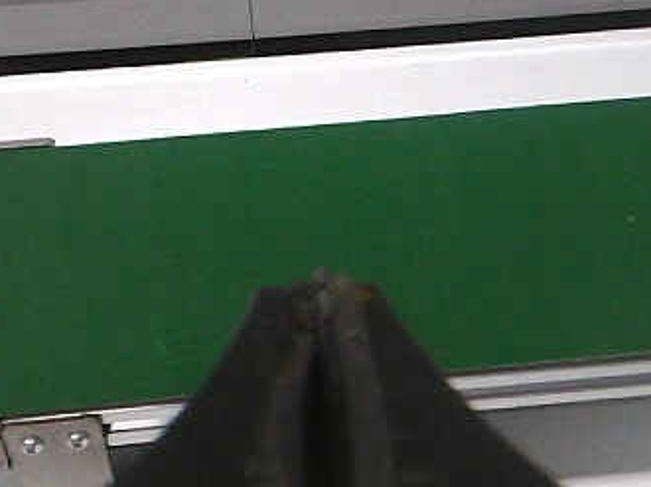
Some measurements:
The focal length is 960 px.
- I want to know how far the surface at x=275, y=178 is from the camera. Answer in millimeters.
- 433 millimetres
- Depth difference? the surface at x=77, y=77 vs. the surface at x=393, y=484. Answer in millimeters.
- 534 millimetres
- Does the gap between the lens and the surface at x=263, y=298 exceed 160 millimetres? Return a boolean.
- false
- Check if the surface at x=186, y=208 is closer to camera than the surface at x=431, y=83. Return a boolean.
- true
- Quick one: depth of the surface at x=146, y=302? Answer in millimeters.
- 379 millimetres
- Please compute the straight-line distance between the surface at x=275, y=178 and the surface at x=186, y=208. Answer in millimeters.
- 42 millimetres
